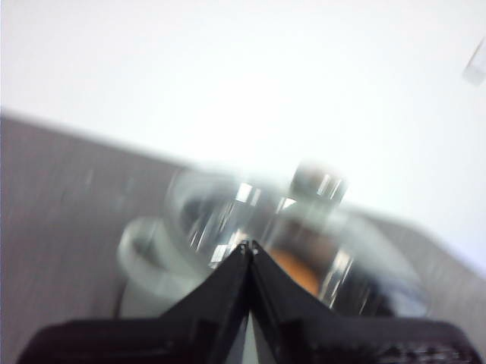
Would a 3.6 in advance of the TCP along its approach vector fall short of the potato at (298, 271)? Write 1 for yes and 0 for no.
1
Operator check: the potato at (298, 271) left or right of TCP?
Aligning the TCP with the potato at (298, 271) requires a shift to the right.
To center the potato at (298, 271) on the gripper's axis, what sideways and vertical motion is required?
To line the gripper up with the potato at (298, 271) in its own frame, it should move 1.9 in to the right and 5.2 in down.
